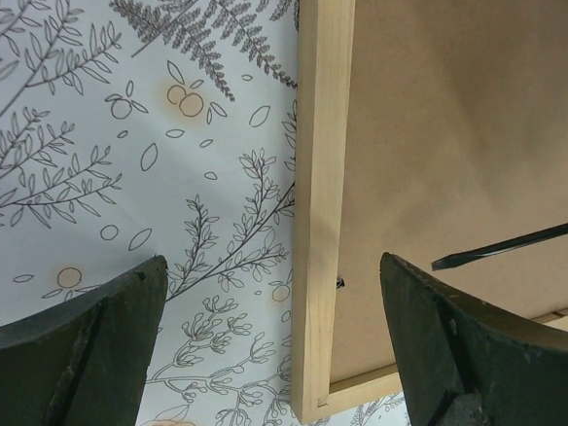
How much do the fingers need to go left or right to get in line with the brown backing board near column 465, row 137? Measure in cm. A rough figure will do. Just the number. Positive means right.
9

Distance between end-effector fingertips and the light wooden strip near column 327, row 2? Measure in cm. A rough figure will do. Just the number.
10

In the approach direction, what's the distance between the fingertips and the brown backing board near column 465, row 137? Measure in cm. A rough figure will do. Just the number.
7

